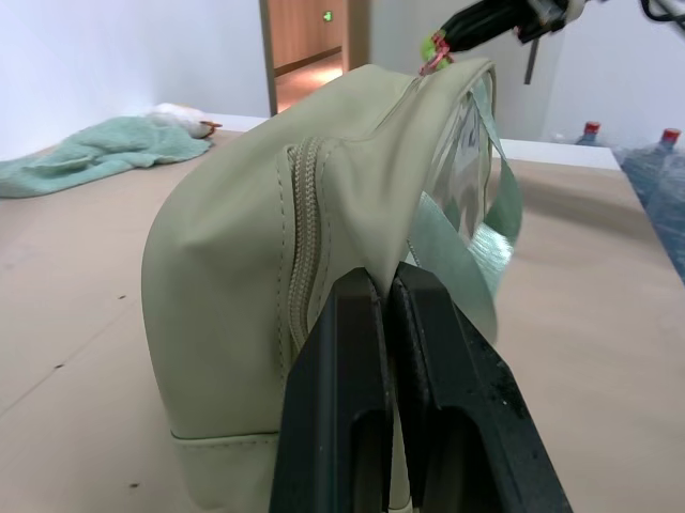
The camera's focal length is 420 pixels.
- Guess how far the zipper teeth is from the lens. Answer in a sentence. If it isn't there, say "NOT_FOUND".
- It's about 10.8cm away.
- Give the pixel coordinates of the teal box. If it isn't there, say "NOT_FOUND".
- NOT_FOUND
